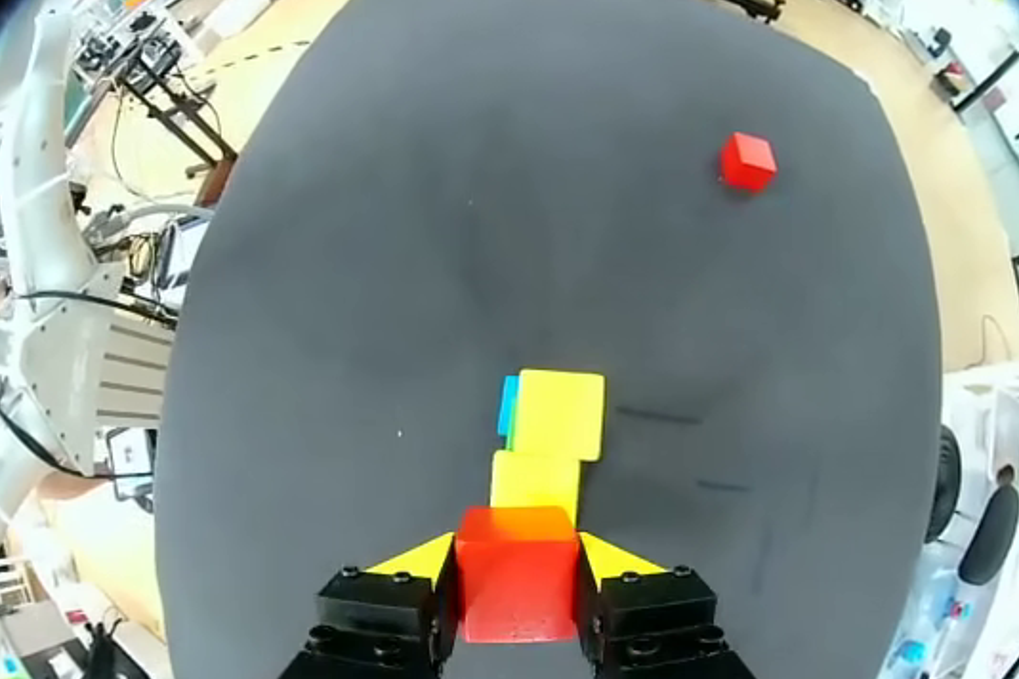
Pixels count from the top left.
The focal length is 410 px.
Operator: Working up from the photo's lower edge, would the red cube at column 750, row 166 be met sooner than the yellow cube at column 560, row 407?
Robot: No.
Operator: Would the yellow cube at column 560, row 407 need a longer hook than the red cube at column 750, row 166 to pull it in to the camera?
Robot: No.
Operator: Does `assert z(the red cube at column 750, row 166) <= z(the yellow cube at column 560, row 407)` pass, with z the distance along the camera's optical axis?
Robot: No.
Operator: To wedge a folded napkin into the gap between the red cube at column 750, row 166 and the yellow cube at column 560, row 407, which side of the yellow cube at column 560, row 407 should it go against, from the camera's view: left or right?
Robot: Right.
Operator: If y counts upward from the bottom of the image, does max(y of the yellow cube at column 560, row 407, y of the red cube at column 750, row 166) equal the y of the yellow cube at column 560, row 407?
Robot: No.
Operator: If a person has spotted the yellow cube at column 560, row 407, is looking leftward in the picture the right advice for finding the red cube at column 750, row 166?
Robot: No.
